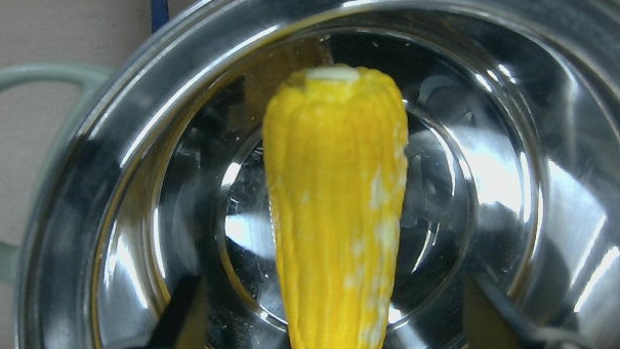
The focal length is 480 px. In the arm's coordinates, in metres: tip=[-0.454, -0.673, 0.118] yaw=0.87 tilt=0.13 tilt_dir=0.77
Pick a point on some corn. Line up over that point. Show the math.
Corn: pixel (336, 122)
Going straight down, the gripper lands at: (318, 258)
Offset right in the image ≈ 0.007 m
Offset up in the image ≈ 0.054 m
Image right, in the arm's axes = (cos(yaw), sin(yaw)) = (cos(0.87), sin(0.87)) = (0.645, 0.764)
Image up, in the arm's axes = (-sin(yaw), cos(yaw)) = (-0.764, 0.645)
Move = offset right * image right + offset up * image up = 0.007 * (0.645, 0.764) + 0.054 * (-0.764, 0.645) = (-0.037, 0.040) m
Target = tip + move = (-0.454, -0.673) + (-0.037, 0.040) = (-0.491, -0.633) m
Length of the move = sqrt((-0.037)^2 + 0.040^2) = 0.054 m
Lined up already (within 0.02 m)? 0.054 >= 0.02, so no
